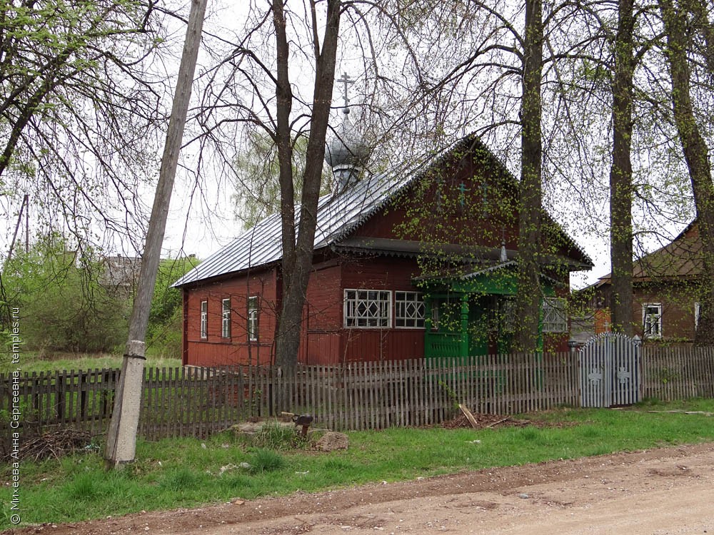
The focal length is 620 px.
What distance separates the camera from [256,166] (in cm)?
1370

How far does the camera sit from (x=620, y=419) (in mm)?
12180

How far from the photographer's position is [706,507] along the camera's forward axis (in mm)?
6219

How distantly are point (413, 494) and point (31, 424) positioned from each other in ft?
17.9

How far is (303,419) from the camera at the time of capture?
367 inches

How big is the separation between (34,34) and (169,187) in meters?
2.52

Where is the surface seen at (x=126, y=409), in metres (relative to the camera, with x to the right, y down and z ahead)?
(-2.75, 1.69, 7.42)

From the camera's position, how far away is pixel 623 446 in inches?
384

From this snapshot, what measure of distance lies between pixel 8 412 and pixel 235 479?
349 centimetres

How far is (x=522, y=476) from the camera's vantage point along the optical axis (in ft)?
25.5

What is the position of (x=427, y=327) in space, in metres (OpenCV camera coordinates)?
(1.94, 1.65, 17.25)

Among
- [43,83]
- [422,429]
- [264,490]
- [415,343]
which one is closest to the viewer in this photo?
[264,490]

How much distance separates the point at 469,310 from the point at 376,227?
3.45m

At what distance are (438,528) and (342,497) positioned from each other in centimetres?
149

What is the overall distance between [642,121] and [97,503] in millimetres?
13015

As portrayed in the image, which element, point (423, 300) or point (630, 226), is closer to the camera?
point (630, 226)

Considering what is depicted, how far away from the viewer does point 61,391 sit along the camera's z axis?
8859 mm

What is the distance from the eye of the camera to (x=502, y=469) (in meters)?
8.23

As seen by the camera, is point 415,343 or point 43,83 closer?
point 43,83

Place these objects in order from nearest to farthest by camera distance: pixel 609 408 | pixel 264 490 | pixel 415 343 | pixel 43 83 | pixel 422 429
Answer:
pixel 264 490
pixel 43 83
pixel 422 429
pixel 609 408
pixel 415 343

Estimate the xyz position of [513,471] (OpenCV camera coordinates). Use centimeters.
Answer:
(203, 264, 809)

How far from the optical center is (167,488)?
693 centimetres

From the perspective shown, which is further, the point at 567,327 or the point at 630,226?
the point at 567,327
